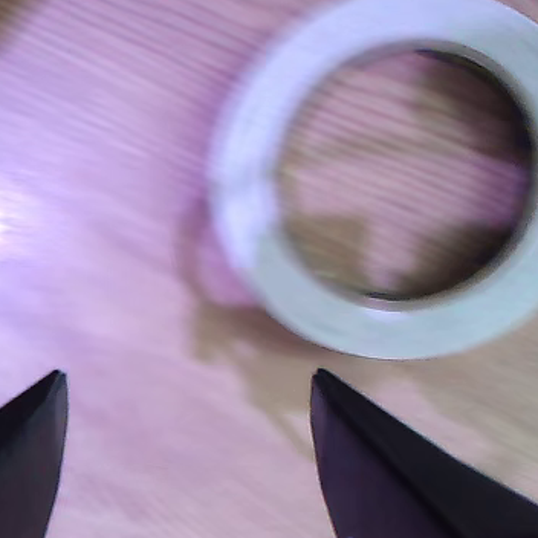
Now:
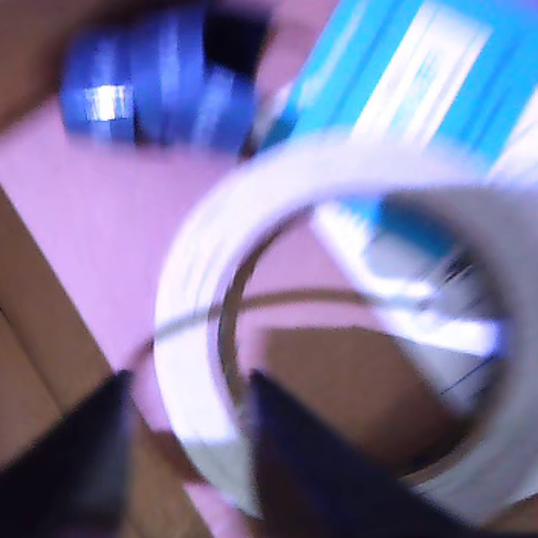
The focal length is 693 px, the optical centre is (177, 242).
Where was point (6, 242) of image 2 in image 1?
out of view
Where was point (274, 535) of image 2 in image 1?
on the gripper
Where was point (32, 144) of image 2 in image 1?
out of view
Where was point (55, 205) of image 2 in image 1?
out of view
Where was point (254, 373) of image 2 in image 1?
on the gripper
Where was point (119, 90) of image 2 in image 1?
out of view
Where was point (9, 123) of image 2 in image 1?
out of view
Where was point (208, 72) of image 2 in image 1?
out of view
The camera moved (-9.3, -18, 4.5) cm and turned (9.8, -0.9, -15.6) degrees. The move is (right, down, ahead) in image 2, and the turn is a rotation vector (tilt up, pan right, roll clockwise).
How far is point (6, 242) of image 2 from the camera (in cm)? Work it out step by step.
Same point in image 1: out of view, so can't triangulate
Estimated depth ≈ 22.0 cm
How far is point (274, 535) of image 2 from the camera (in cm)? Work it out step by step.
Same point in image 1: it moves with the camera, so can't triangulate
Estimated depth ≈ 10.9 cm
